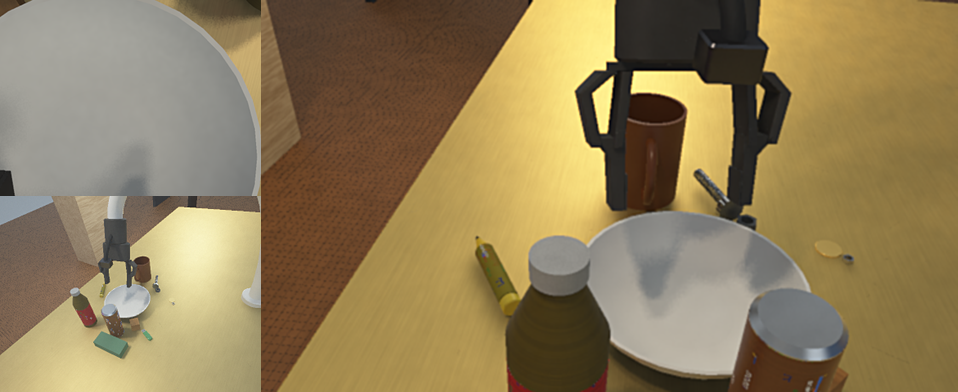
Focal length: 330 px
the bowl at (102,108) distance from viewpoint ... 8.8 in.
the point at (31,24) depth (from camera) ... 7.7 in.
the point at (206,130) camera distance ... 8.4 in.
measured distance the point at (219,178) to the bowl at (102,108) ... 3.5 in.
